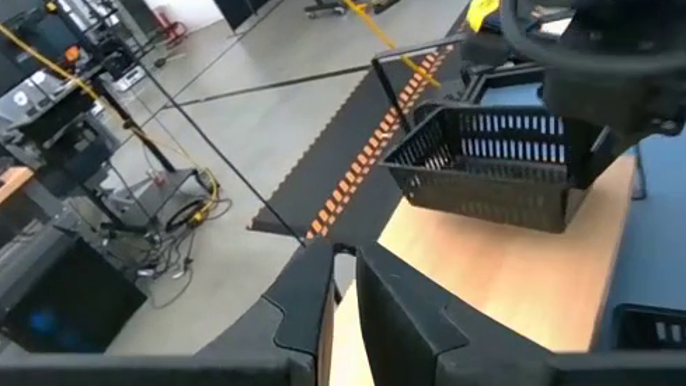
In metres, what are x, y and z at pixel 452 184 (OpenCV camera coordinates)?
(0.087, -0.007, 0.373)

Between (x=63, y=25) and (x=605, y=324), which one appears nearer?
(x=605, y=324)

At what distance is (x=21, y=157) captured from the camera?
7.682ft

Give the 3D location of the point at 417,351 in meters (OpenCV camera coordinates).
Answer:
(0.011, 0.024, 0.070)

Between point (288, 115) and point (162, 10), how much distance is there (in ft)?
11.128

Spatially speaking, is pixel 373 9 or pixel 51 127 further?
pixel 373 9

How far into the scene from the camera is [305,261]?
0.088 meters

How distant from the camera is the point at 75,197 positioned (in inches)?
104.88

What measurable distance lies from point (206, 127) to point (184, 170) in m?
0.891

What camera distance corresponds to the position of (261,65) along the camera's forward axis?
13.538 ft

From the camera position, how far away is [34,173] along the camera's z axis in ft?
6.880

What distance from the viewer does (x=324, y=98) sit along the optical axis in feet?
9.665

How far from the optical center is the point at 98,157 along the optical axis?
8.837 feet

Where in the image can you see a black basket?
(484,164)

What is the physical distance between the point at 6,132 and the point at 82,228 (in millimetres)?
741

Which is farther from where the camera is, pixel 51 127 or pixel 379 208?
pixel 51 127

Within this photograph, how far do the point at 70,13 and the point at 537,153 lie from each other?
2.486 m

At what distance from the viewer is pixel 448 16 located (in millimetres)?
2967
